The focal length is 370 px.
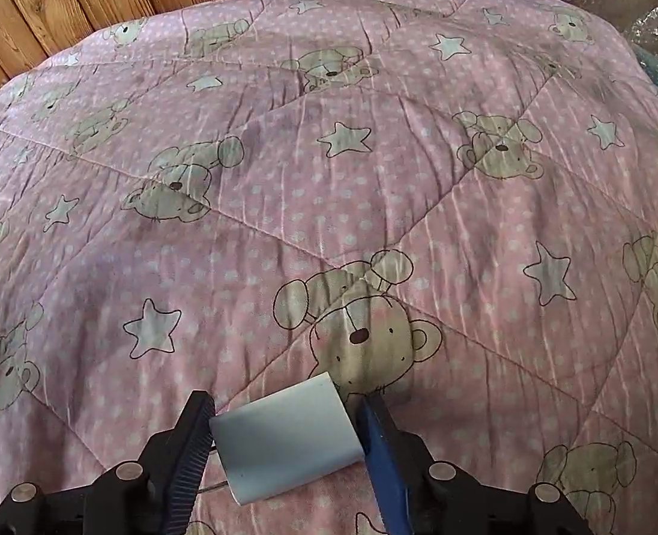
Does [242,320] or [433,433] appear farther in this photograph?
[242,320]

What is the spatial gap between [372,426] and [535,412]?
0.227 ft

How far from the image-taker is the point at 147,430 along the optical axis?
12.1 centimetres

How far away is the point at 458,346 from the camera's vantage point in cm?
13.2

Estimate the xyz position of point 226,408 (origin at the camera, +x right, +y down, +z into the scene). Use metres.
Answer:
(-0.037, 0.051, 0.125)

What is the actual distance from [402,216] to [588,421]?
11.9cm

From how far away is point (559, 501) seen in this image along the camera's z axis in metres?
0.059

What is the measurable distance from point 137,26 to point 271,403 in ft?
1.314

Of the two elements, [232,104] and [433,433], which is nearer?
[433,433]

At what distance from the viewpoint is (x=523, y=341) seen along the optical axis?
13.0 centimetres

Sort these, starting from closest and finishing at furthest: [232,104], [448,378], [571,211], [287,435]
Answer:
1. [287,435]
2. [448,378]
3. [571,211]
4. [232,104]

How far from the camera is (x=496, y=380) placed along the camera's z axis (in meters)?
0.124

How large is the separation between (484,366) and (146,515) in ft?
0.393

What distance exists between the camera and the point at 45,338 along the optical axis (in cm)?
13.7

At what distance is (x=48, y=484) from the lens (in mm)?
106

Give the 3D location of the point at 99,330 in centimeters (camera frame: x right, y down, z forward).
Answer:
(-10.3, 2.7, 14.1)

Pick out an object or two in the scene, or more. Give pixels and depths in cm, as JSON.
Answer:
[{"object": "quilt", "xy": [345, 169], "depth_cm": 17.7}, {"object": "white rounded block", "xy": [288, 442], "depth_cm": 10.1}]

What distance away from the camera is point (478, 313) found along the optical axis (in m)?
0.137
